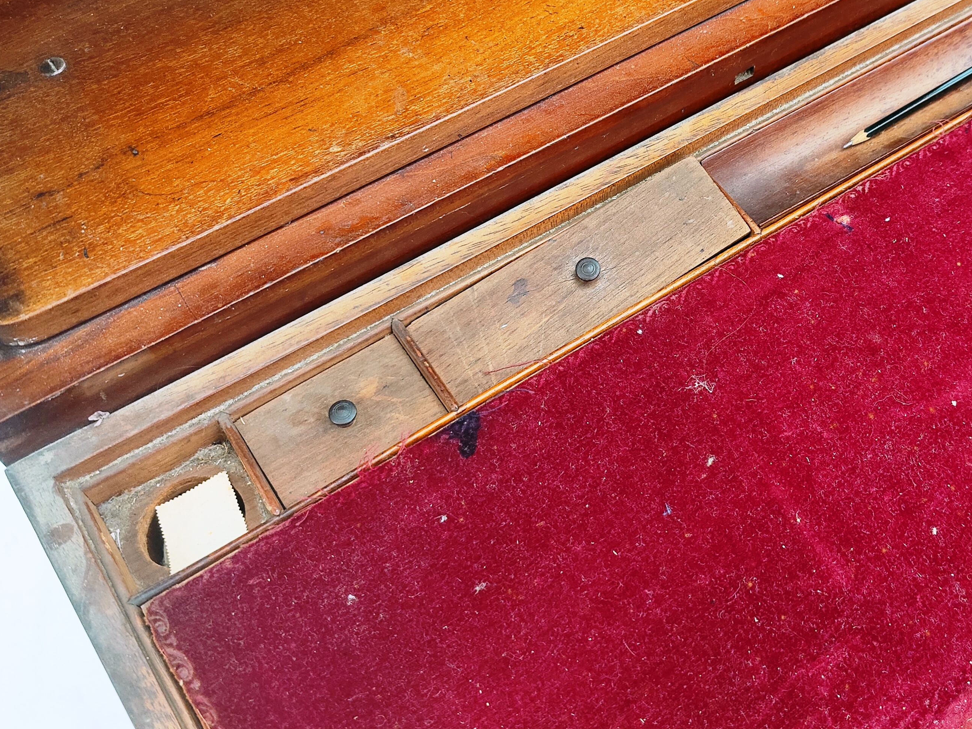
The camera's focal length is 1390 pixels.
1. Which is farther out, the paper scrap in compartment seen at column 200, row 521 or the pencil seen at column 928, row 98? Reply in plain English.
The pencil is farther.
2. Which is closer to where the photo was taken from, the small compartment seen at column 882, row 93 or the spot at pixel column 898, row 398? Reply in plain English.
the spot at pixel column 898, row 398
3. Report the depth value at the small wooden slat seen at column 566, row 301. Report lengths in cm. Reply in plain English.
Roughly 54.0 centimeters.
